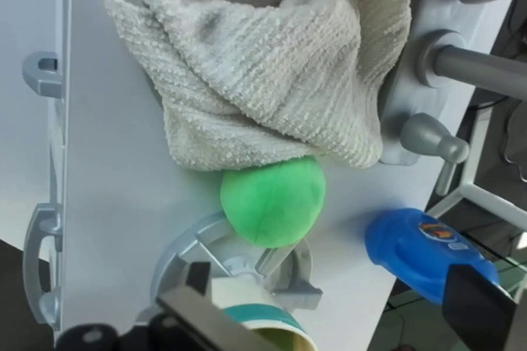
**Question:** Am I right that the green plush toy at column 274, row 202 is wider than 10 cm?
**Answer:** No.

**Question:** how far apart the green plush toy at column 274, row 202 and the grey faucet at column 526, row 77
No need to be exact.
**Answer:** About 15 cm apart.

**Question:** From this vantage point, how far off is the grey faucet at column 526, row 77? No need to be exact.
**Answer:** About 24 cm.

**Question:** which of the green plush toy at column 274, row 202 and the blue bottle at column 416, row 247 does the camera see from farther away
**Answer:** That's the blue bottle.

